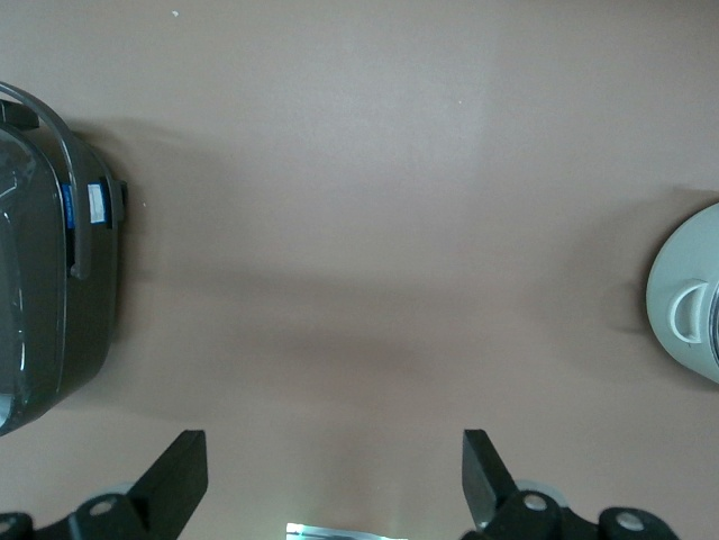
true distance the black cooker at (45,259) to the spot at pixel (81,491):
44.0 cm.
